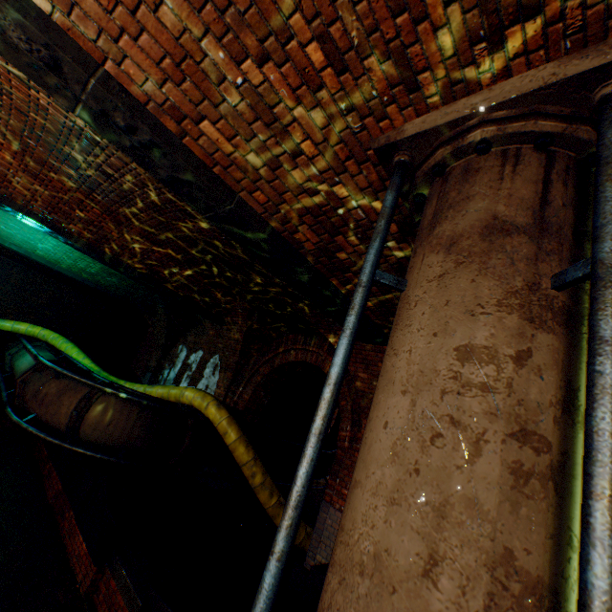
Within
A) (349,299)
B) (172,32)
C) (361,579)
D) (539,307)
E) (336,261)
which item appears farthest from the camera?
(349,299)

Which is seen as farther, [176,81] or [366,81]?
[176,81]

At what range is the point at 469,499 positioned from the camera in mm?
1150

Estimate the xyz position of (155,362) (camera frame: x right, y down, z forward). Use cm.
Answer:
(-599, 226, 1217)

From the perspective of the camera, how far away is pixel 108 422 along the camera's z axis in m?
5.66

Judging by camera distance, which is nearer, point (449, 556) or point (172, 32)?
point (449, 556)

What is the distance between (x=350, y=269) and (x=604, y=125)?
247 cm

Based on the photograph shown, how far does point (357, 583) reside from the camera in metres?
1.24

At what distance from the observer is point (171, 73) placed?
6.82 feet

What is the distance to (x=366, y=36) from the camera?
1705 millimetres

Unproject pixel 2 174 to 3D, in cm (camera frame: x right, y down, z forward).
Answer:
(-483, -209, 487)

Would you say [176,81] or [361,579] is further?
[176,81]

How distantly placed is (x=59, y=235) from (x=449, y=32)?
704cm

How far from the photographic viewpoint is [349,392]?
637 centimetres

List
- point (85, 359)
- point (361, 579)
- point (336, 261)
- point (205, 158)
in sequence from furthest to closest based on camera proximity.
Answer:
point (85, 359) > point (336, 261) > point (205, 158) > point (361, 579)

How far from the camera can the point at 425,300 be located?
1651mm

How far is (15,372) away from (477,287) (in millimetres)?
10845

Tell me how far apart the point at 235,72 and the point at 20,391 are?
7.79 meters

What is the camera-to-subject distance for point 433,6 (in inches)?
59.6

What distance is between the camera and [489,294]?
1454 millimetres

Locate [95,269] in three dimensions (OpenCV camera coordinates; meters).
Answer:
(-6.62, -1.16, 9.61)

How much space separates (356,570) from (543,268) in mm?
1581

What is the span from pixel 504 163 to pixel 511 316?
0.95 metres
